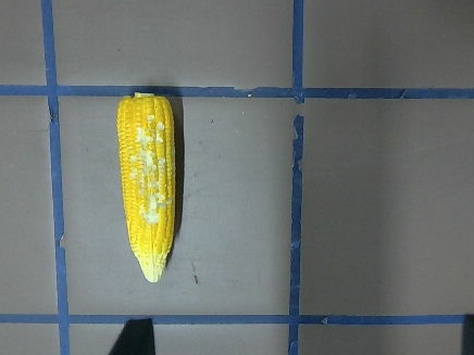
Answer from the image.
I need the approach-axis distance from the fingertips to the corn at (145, 114). I need it in m. Just the number.
0.294
Distance and direction, both horizontal and vertical, from the gripper's aim to the corn at (145, 114)? I need it in m. Just the number. Positive means right and down.
-0.121, -0.055
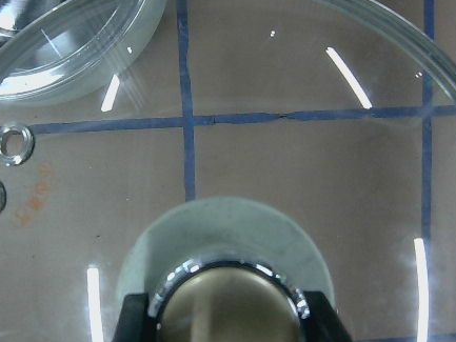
I need the approach-axis distance from the fingertips to the lid at (277, 89). I need it in m. Just the number.
0.318
Distance and direction, both horizontal and vertical, from the gripper's aim to the lid at (277, 89)? I need it in m. Just the number. Count right and down as positive.
0.073, -0.074
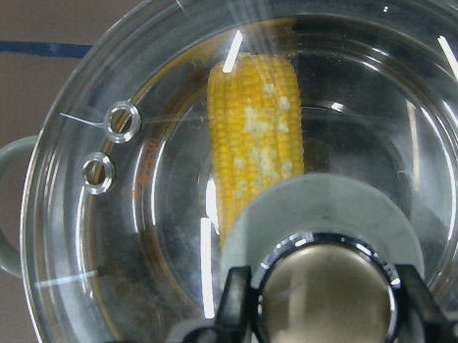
I need the approach-axis distance from the fingertips to the lid at (278, 67). I need it in m. Just the number.
0.077
Distance and direction, both horizontal and vertical, from the gripper's aim to the lid at (278, 67)? I need it in m. Just the number. Positive means right and down.
-0.017, -0.079
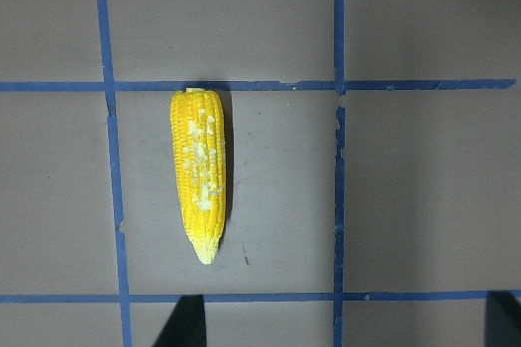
I need the approach-axis distance from the fingertips to the corn at (196, 116). I need it in m. Just the number.
0.280
Distance and direction, both horizontal and vertical, from the gripper's aim to the corn at (196, 116)? I need it in m. Just the number. Use signs: + is right and down.
-0.118, -0.049
